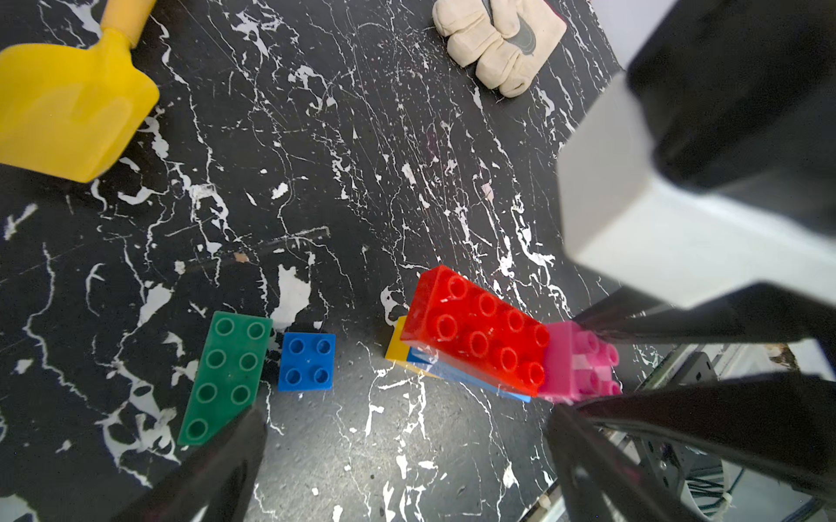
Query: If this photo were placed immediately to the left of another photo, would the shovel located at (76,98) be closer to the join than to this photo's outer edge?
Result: No
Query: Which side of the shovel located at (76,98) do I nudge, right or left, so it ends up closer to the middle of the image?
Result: Left
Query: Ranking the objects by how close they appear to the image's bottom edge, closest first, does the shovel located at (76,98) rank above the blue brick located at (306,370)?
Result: No
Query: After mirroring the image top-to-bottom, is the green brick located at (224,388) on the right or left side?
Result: Left
